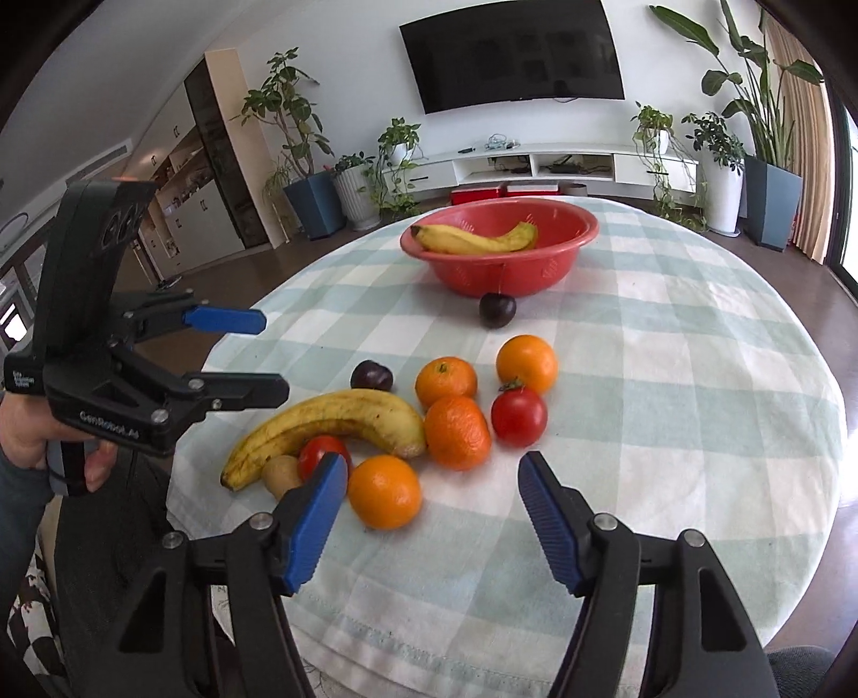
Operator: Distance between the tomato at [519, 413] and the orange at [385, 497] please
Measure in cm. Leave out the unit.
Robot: 7.9
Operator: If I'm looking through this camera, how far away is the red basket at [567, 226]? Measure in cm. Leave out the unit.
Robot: 30.4
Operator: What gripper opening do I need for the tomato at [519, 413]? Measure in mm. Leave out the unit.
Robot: 30
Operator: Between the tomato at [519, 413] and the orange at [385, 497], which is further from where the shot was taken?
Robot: tomato
